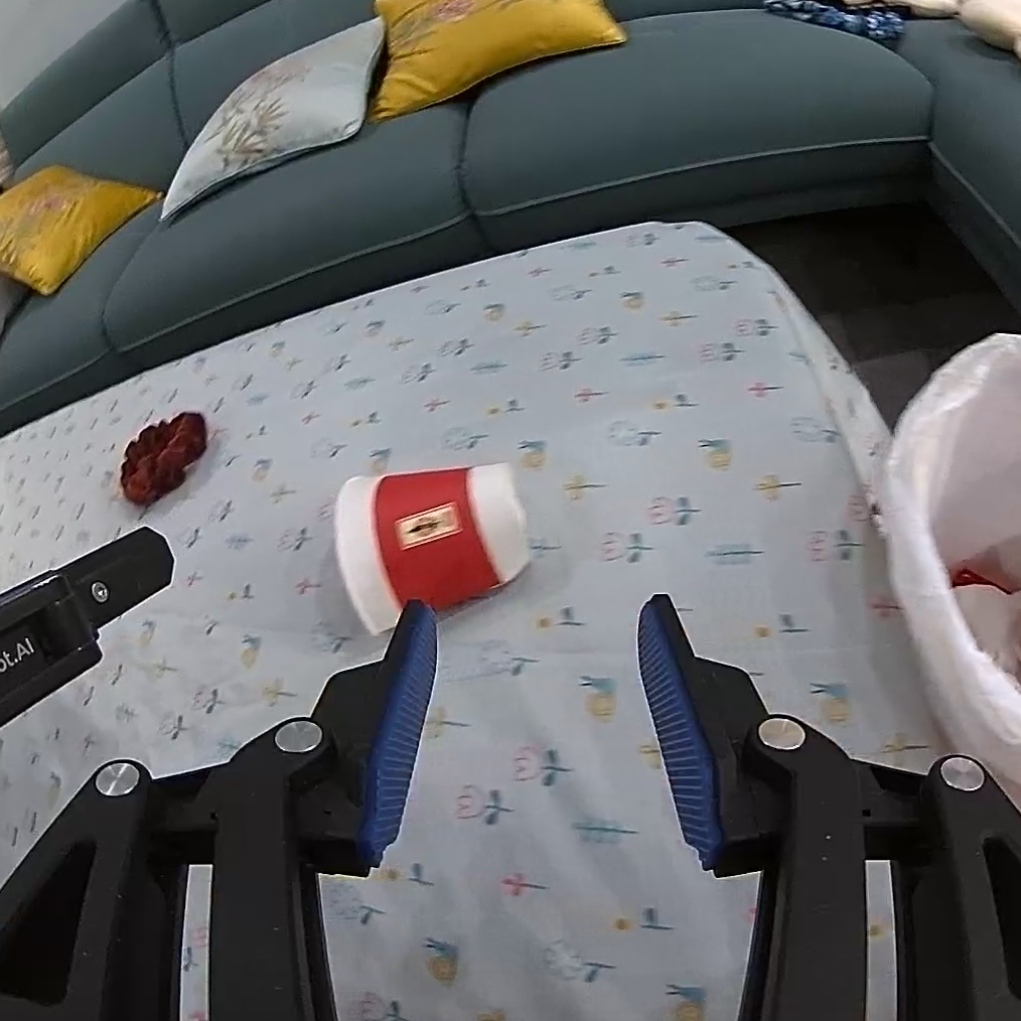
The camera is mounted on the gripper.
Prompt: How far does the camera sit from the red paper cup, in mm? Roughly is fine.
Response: 279 mm

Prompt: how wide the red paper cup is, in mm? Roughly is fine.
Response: 90 mm

